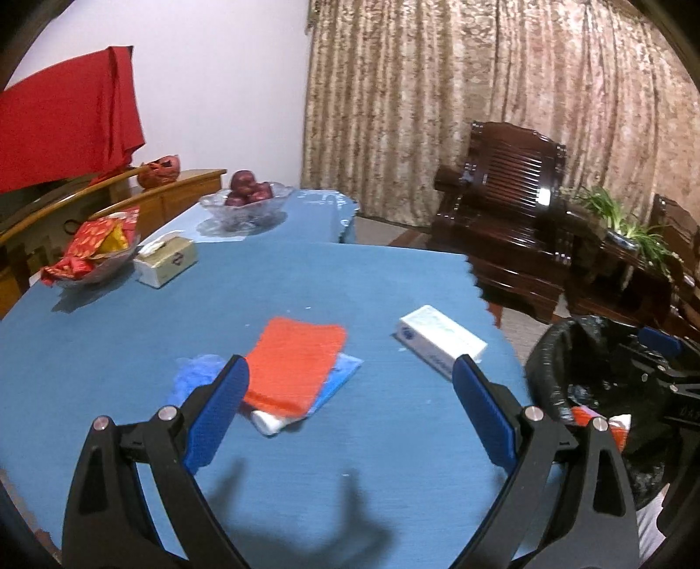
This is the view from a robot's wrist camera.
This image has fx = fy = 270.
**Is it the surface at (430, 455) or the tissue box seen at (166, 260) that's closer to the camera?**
The surface at (430, 455).

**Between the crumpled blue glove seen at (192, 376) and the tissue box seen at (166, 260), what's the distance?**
Approximately 31.2 cm.

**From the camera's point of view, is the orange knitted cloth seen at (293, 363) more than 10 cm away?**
Yes.

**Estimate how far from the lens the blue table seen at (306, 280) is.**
Approximately 46.6 cm.

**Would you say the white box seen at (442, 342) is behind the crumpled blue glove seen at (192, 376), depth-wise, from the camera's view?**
Yes.

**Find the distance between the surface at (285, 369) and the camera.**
Approximately 25.9 cm.

